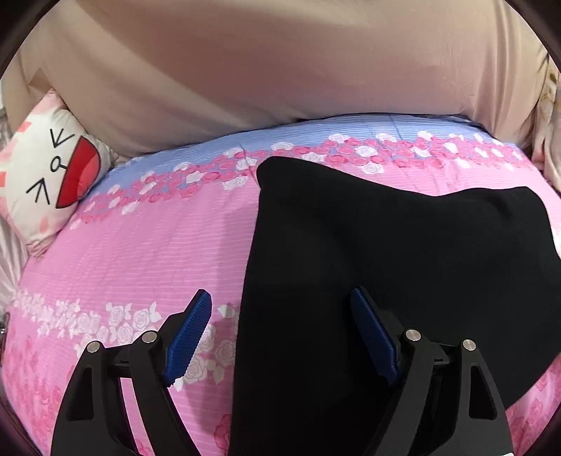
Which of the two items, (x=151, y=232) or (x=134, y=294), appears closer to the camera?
(x=134, y=294)

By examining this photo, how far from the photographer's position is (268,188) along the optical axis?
0.635ft

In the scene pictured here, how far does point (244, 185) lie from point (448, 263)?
0.25m

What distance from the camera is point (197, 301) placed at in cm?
10.3

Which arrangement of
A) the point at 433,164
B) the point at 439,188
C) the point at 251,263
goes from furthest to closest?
the point at 433,164 → the point at 439,188 → the point at 251,263

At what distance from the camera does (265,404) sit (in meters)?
0.09

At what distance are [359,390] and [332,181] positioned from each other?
0.16 meters

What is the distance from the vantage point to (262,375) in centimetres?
9.8

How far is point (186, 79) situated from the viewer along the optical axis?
0.957 feet

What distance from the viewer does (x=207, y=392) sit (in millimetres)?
116

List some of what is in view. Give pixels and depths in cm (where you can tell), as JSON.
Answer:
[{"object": "white cat-face pillow", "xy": [45, 175]}, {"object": "black pants", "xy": [403, 267], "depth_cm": 13.3}, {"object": "tan cloth backdrop", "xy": [280, 63], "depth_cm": 26.4}, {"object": "pink rose-print bedspread", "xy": [147, 253], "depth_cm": 22.0}]

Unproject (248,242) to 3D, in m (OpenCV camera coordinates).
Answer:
(-0.033, 0.006, 0.211)

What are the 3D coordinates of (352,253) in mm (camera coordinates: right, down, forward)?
(49, 12, 144)

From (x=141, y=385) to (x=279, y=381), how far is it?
0.07m

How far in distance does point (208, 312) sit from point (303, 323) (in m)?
0.06

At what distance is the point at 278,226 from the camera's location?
0.16 metres

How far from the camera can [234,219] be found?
0.24m

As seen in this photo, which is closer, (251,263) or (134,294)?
(251,263)
